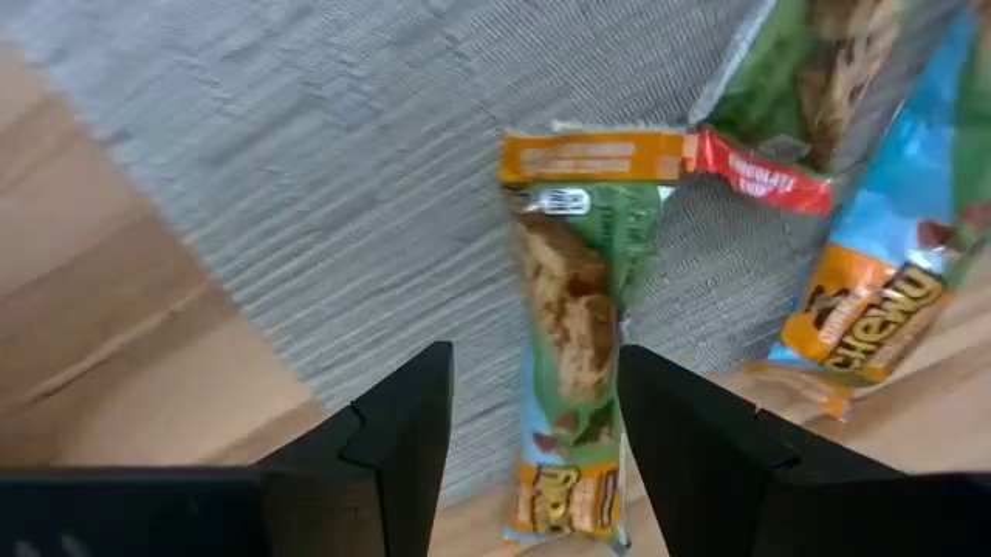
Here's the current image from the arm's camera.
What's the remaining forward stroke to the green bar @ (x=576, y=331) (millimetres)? 17 millimetres
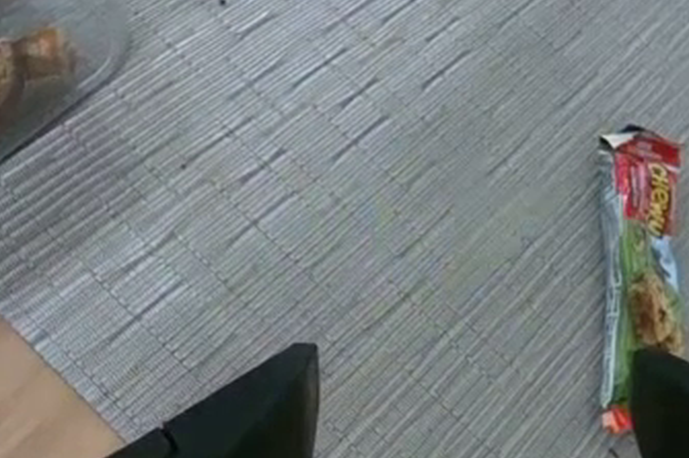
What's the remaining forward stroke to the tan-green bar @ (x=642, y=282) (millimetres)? 170 millimetres
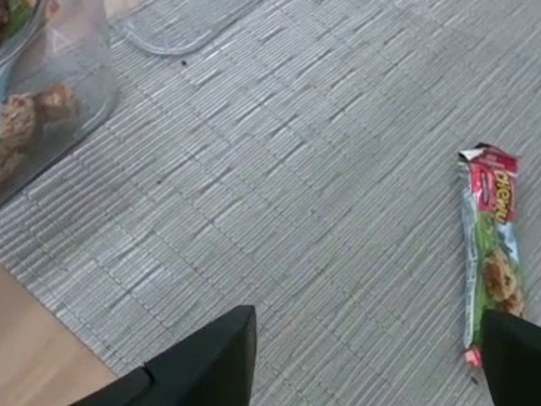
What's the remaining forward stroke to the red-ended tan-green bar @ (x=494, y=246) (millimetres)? 177 millimetres
